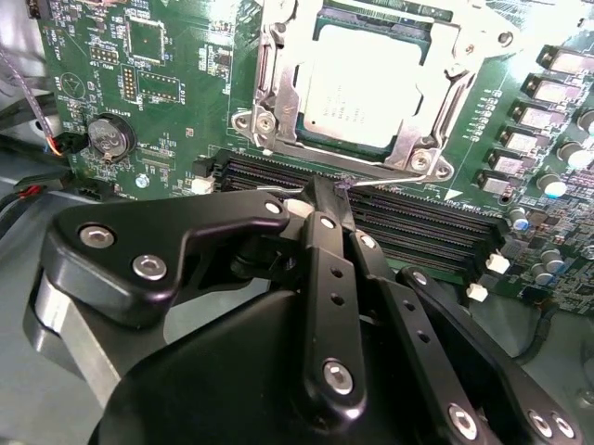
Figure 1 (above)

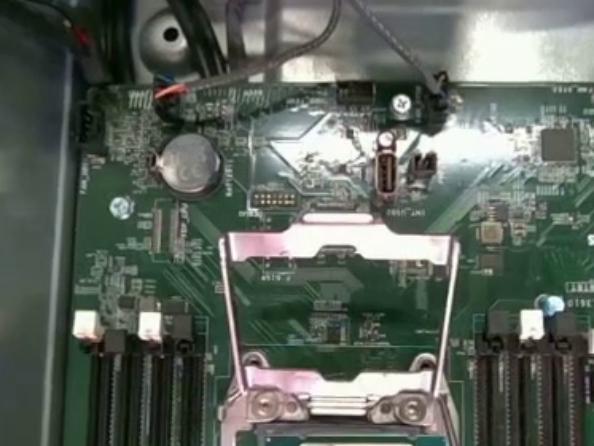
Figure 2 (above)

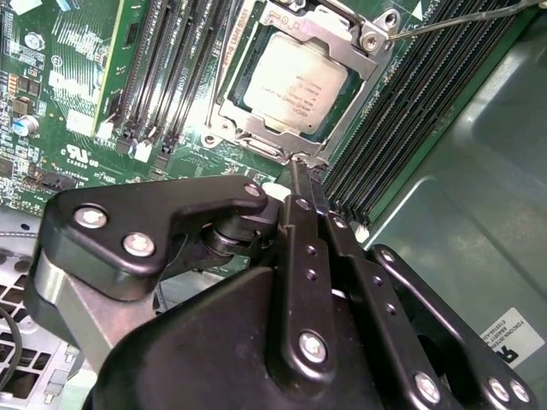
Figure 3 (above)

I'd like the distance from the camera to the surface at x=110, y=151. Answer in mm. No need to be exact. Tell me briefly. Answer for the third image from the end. 185 mm from the camera.
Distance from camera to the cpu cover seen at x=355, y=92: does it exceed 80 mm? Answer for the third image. yep
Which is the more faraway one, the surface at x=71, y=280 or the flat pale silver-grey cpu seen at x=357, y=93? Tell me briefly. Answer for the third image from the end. I think the flat pale silver-grey cpu seen at x=357, y=93.
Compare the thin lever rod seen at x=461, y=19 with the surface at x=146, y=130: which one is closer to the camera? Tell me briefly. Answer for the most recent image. Closer: the thin lever rod seen at x=461, y=19
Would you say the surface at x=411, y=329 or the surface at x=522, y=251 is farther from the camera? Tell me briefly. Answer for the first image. Farther: the surface at x=522, y=251
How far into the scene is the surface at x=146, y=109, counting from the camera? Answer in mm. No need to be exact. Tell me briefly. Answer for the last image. The surface at x=146, y=109 sits about 175 mm away.
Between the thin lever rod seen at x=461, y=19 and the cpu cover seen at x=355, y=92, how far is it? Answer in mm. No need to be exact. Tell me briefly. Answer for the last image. 59 mm or so.
